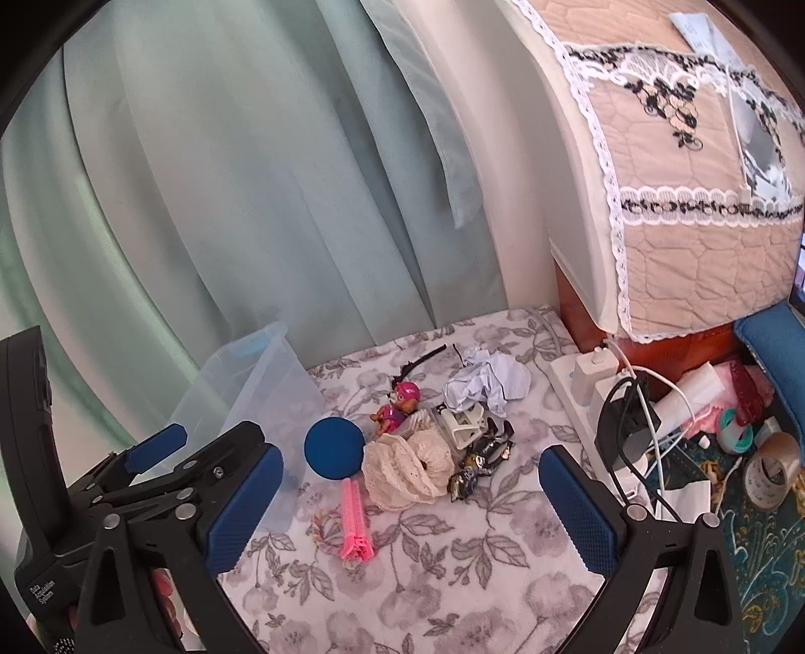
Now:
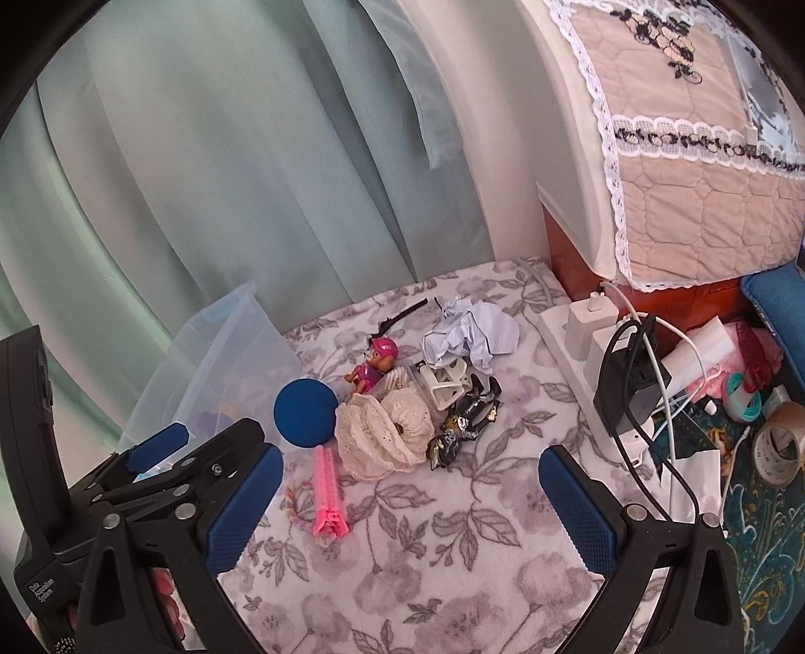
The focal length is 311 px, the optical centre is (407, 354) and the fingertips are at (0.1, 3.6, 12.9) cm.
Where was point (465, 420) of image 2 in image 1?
[482, 458]
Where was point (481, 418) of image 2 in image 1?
[496, 457]
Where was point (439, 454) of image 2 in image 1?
[459, 488]
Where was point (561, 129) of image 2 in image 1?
[574, 199]
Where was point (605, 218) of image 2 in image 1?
[610, 280]
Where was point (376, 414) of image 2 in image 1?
[404, 452]
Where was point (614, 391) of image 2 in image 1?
[610, 435]
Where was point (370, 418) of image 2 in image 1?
[399, 456]
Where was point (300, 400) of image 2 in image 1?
[329, 437]
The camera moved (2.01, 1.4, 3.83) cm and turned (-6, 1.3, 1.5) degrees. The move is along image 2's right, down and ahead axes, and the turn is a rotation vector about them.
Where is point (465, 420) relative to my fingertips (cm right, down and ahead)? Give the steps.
Same point in image 1: (482, 458)
Lens distortion: too large to triangulate
Estimated depth ≈ 28.3 cm
Right of the camera ≈ 5.4 cm
Down from the camera ≈ 6.2 cm
From the fingertips = (right, down, depth) − fingertips = (5.4, 6.2, 28.3) − (0.1, 3.6, 12.9) = (5.3, 2.6, 15.4) cm
Between the fingers? no
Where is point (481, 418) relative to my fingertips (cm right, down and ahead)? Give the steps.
Same point in image 1: (496, 457)
Lens distortion: small
Without the rotation = (496, 457) rotated by (6, -1.3, -1.5) degrees = (488, 419)
Disparity in x = 488 − 481 = 7 px, too small to triangulate
Estimated depth ≈ 28.8 cm
Right of the camera ≈ 7.1 cm
Down from the camera ≈ 6.2 cm
From the fingertips = (right, down, depth) − fingertips = (7.1, 6.2, 28.8) − (0.1, 3.6, 12.9) = (7.0, 2.6, 15.9) cm
Between the fingers? no
